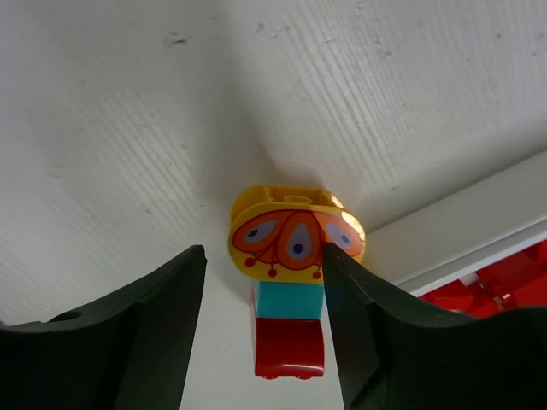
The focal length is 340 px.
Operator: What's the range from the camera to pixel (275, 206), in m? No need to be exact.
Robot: Approximately 0.15 meters
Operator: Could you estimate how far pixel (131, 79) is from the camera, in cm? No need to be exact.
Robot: Approximately 15 centimeters
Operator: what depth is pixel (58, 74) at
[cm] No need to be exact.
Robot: Approximately 14 centimeters
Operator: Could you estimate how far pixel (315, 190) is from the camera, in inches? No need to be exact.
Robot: Approximately 7 inches
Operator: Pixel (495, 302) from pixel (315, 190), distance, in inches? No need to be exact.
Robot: Approximately 5 inches
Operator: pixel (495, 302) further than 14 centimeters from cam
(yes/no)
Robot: Yes
